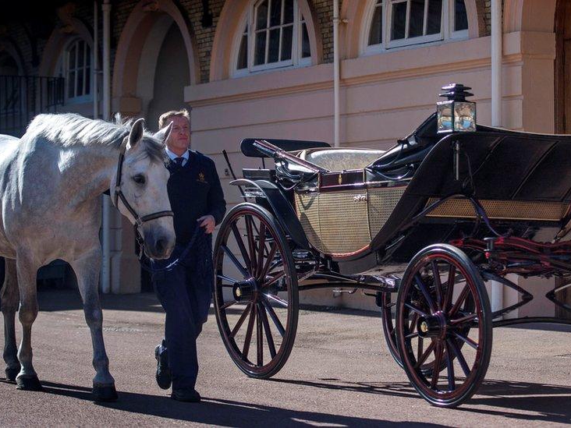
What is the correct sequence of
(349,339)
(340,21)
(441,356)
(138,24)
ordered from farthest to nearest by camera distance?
(138,24) > (340,21) > (349,339) > (441,356)

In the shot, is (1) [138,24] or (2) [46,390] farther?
(1) [138,24]

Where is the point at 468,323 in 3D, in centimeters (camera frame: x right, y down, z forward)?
(103, 62, 592)

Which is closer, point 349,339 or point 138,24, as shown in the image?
point 349,339

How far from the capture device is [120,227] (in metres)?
16.5

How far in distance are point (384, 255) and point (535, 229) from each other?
981 mm

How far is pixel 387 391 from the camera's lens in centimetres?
689

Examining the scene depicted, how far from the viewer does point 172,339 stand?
6471mm

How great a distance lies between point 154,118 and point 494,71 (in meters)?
7.58

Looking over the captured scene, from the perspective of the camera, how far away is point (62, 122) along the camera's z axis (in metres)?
6.88

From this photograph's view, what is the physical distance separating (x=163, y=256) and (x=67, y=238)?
34.0 inches

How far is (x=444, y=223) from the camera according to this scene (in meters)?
6.48

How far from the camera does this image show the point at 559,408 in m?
6.15

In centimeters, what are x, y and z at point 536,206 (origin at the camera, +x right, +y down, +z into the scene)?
(158, -4, 660)

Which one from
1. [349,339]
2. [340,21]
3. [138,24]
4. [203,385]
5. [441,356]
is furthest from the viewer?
[138,24]

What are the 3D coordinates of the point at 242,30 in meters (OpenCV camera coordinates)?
(-0.59, -2.55, 14.66)

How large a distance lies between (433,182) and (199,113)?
9.30m

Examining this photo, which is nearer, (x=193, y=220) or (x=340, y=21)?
(x=193, y=220)

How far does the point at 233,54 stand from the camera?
48.3 ft

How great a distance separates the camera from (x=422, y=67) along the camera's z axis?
1158 centimetres

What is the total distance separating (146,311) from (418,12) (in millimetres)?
4959

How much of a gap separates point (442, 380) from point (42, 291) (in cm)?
1036

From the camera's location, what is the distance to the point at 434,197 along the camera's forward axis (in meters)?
6.26
